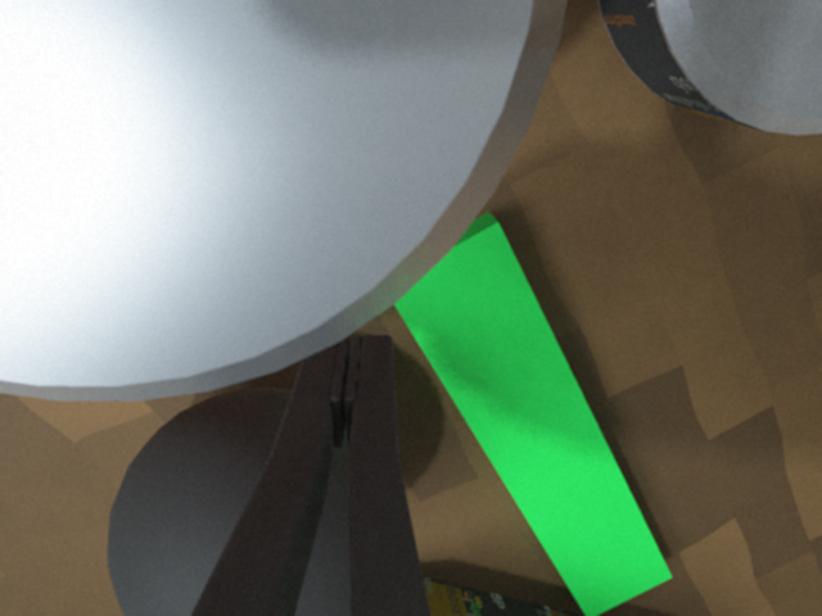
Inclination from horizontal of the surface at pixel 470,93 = 0 deg
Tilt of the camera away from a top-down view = 26 deg
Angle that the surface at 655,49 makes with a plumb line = 0 deg
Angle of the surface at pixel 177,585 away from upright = 55 deg
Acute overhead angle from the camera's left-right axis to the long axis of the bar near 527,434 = 62 deg
